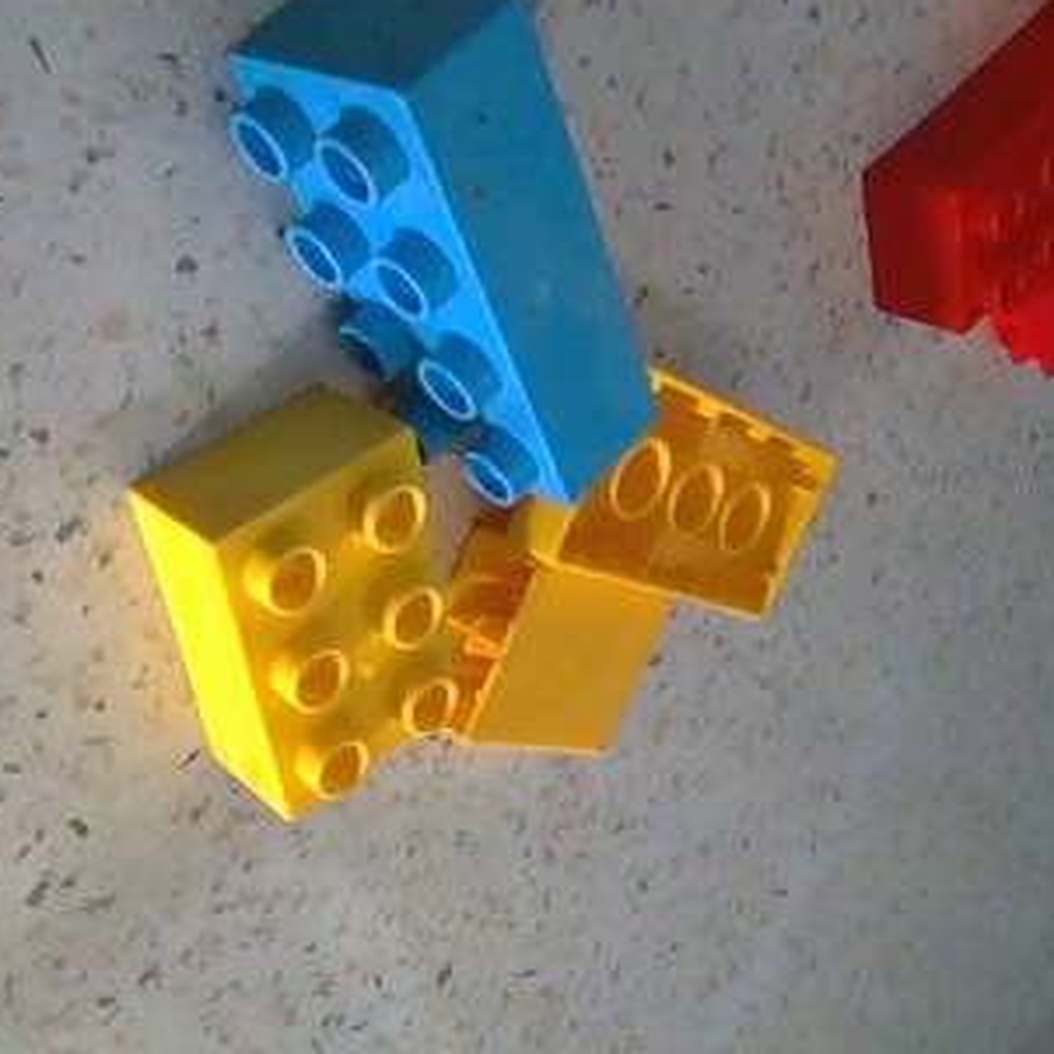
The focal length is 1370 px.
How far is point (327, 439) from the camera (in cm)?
17.3
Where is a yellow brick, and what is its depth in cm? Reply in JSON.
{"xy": [555, 646], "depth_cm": 21.6}
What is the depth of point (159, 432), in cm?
17.1
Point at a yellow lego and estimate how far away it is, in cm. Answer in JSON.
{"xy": [281, 534], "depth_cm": 16.5}
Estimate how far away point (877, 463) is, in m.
0.293
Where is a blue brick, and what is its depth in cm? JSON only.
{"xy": [400, 103], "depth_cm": 13.6}
